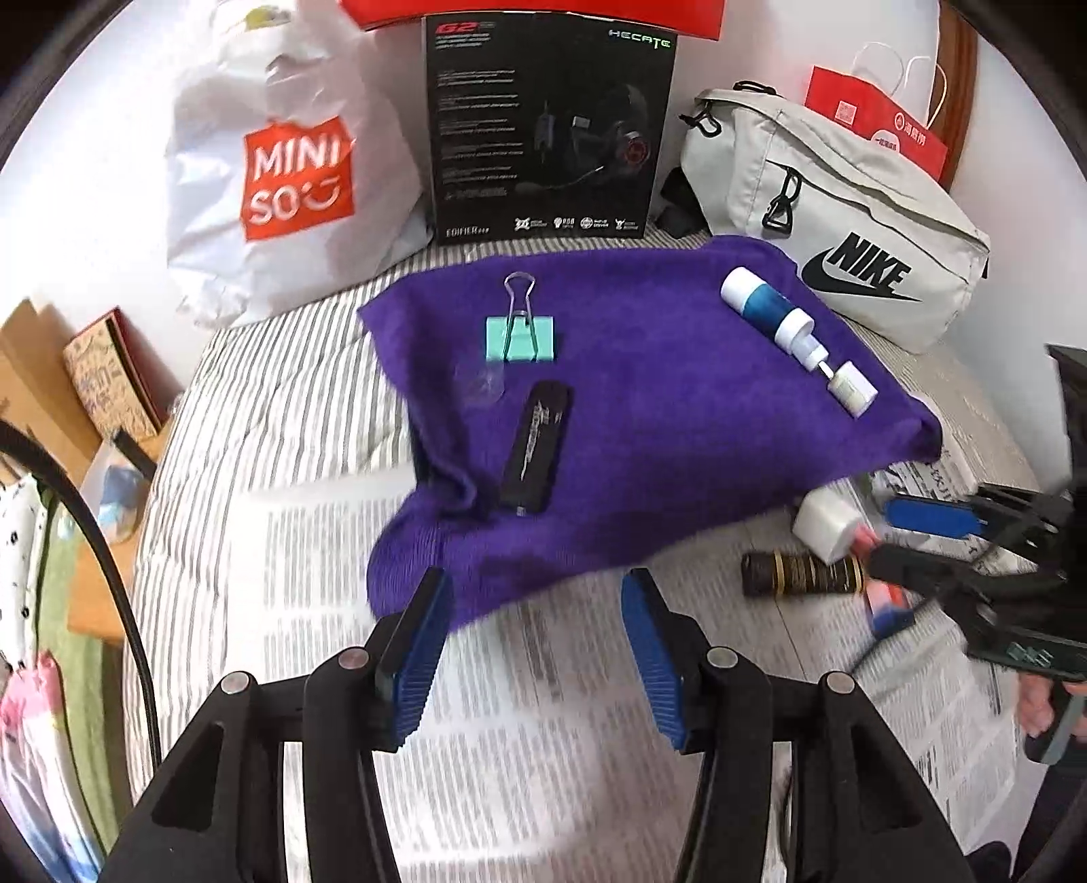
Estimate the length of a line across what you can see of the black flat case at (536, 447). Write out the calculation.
Physical size ≈ 2.3 cm
Edge pixels: (513, 442), (558, 453)
Size in the image = √((558 - 513)² + (453 - 442)²) = 46 px
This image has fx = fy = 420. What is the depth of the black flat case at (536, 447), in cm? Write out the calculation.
Depth = focal length · physical size / size in the image = 420 · 2.3 / 46 = 21.0 cm
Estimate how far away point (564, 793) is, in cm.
12.7
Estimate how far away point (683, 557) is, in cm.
19.0
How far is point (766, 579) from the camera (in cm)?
17.2
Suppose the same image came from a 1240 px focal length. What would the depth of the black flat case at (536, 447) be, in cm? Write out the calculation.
Depth = focal length · physical size / size in the image = 1240 · 2.3 / 46 = 62.0 cm
